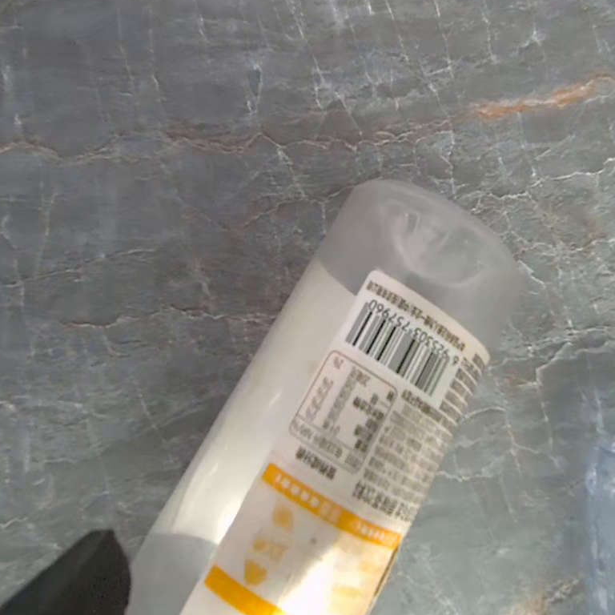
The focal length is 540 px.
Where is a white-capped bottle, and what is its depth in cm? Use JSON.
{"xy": [267, 552], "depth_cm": 11.7}
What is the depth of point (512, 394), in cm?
19.3
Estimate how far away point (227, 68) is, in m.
0.190
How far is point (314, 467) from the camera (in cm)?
12.2
